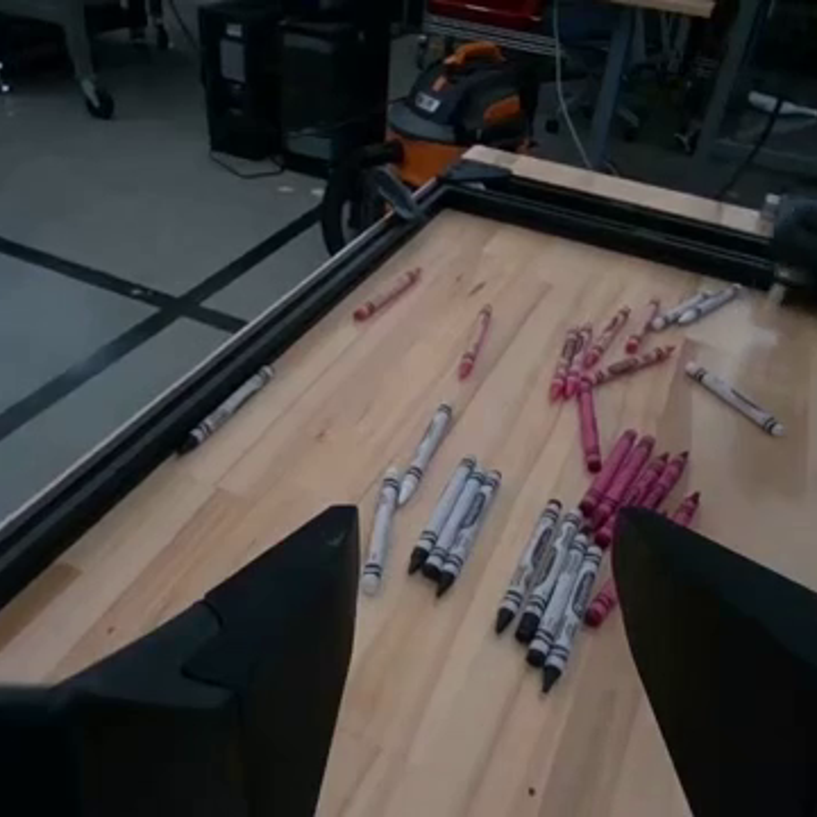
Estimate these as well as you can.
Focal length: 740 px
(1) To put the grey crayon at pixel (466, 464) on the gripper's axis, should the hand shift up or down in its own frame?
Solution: Go down.
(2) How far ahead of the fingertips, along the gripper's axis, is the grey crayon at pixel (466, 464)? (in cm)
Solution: Looks like 28.7 cm.
